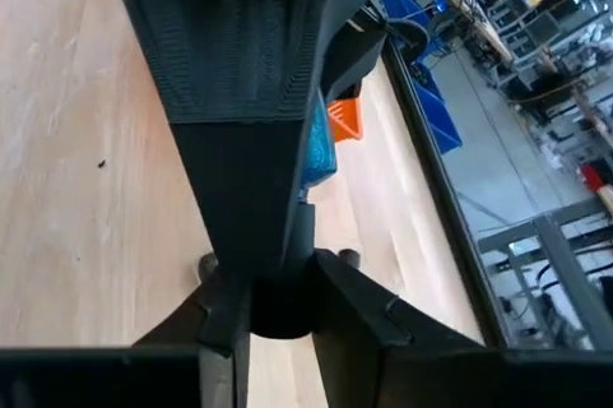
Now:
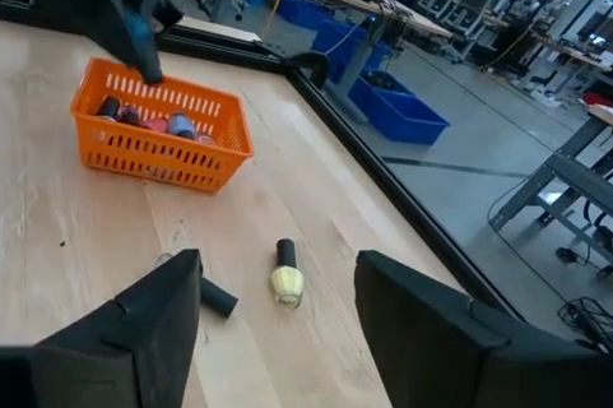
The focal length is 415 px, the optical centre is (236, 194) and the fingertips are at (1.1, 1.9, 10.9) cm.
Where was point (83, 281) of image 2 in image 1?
[116, 229]
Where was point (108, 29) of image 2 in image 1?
out of view
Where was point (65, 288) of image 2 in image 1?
[91, 233]
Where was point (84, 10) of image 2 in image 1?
out of view
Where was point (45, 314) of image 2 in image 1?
[58, 263]
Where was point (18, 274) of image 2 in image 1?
[35, 192]
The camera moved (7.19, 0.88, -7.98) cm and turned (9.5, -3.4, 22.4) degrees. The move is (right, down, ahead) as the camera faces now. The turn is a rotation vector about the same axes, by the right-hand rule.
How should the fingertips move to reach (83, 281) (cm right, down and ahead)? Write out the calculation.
In image 1: (116, 229)
Lens distortion: small
Corrected for the turn = (116, 229) rotated by (-9.5, 3.4, -22.4) degrees = (174, 337)
Parallax in x = 174 − 83 = 91 px
Pixels from centre = 174 − 236 = -62 px
Depth = (focal length × move right − pixels from centre × move ahead) ÷ parallax = (415 × 7.19 − (-62) × (-7.98)) ÷ 91 = (2983.85 − 494.76) ÷ 91 = 2489.09 ÷ 91 = 27.4 cm
Right of the camera = (x − centre x) × depth ÷ focal length = (83 − 236) × 27.4 ÷ 415 = -10.1 cm
Down from the camera = (y − centre y) × depth ÷ focal length = (281 − 194) × 27.4 ÷ 415 = 5.7 cm
Offset = (right, down, depth) − fingertips = (-10.1, 5.7, 27.4) − (1.1, 1.9, 10.9) = (-11.2, 3.8, 16.5) cm
Between the fingers? no
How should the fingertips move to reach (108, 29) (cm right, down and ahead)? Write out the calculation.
In image 1: out of view, so can't triangulate
Estimated depth ≈ 30.1 cm
Right of the camera = (x − centre x) × depth ÷ focal length = (108 − 236) × 30.1 ÷ 415 = -9.3 cm
Down from the camera = (y − centre y) × depth ÷ focal length = (29 − 194) × 30.1 ÷ 415 = -12.0 cm
Offset = (right, down, depth) − fingertips = (-9.3, -12.0, 30.1) − (1.1, 1.9, 10.9) = (-10.4, -13.9, 19.2) cm
Between the fingers? no
